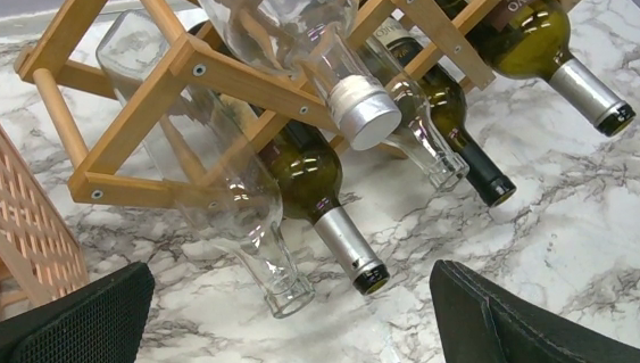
Q: State how much farther from the camera point (590, 7) is than point (85, 131). Answer in millimeters. Leave out the unit.
A: 233
Q: State how much farther from the camera point (367, 131) is than point (597, 337). Answer in millimeters. Leave out the unit.
A: 179
Q: State how much farther from the camera point (401, 304) is than point (354, 237). Answer in millimeters. Leave out the unit.
A: 69
Q: Estimate how far point (395, 164) lies from point (401, 304) in the physical scene. Answer in millimeters. Leave out the unit.
A: 160
